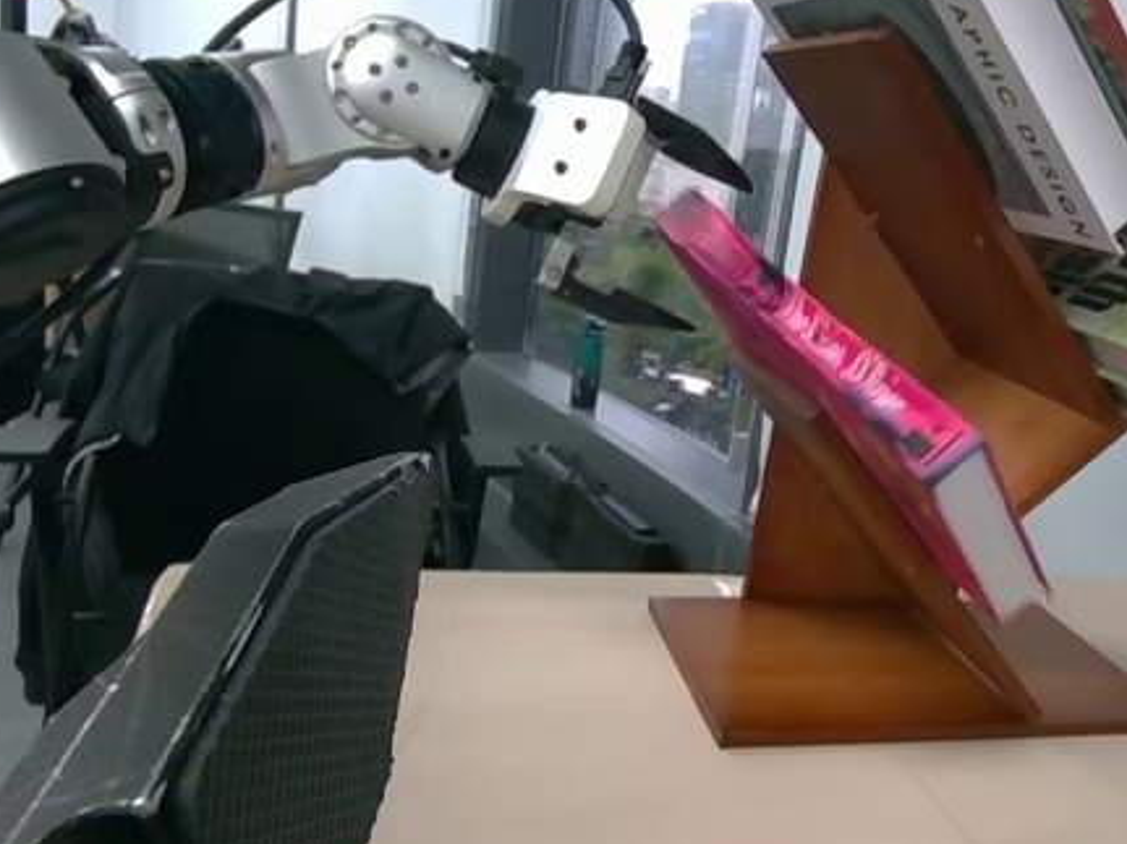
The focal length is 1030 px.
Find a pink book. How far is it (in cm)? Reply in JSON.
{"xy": [916, 445], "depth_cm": 46.2}
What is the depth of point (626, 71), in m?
0.48
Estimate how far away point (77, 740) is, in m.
0.06
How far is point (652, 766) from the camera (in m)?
0.52
